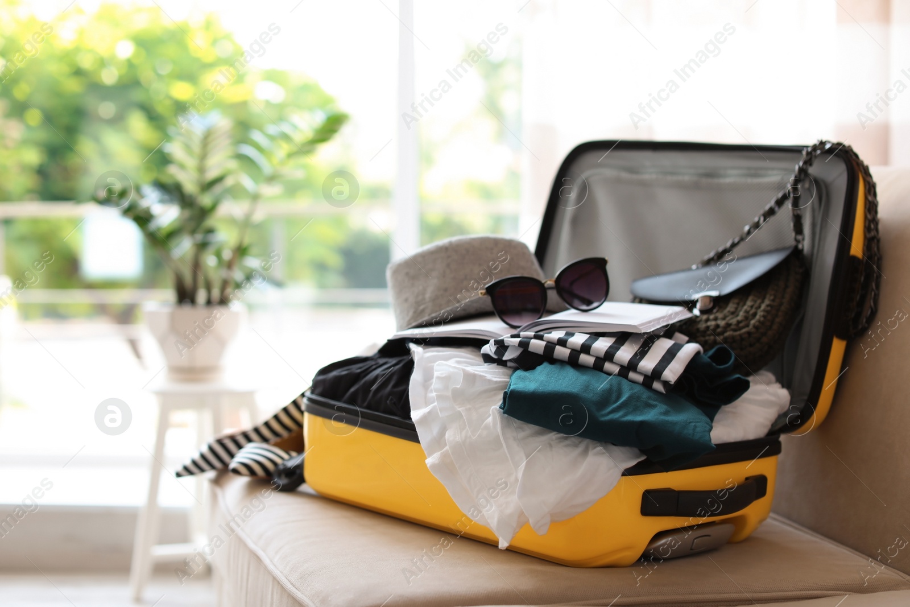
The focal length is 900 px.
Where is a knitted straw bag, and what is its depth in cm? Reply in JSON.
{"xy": [766, 281], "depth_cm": 93.7}
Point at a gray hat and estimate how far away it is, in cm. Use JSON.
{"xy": [455, 277], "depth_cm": 101.7}
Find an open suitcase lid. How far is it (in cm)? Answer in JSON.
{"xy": [700, 220], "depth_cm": 109.0}
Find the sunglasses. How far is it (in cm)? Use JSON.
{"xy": [533, 291], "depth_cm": 92.5}
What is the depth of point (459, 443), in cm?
76.1
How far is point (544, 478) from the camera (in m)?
0.723
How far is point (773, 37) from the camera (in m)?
1.469
